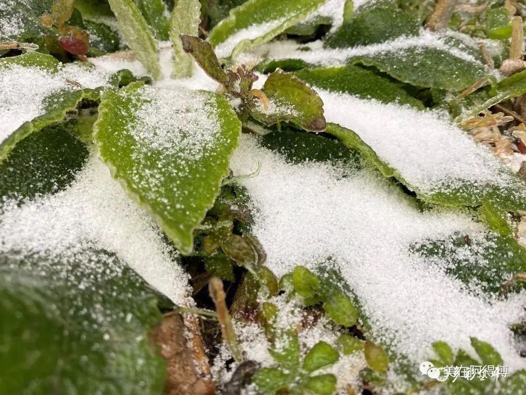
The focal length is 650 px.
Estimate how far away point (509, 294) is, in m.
0.200
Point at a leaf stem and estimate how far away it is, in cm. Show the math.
Pixel: (225, 318)
Opposite edges: (212, 277), (238, 362)
Apparent span = sqrt((238 - 212)^2 + (362 - 277)^2) = 89 px
Physical span ≈ 2.5 cm
Distance = focal length * physical span / apparent span = 650 * 2.5 / 89 = 18.3 cm
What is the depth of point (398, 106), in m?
0.251
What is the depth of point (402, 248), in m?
0.210
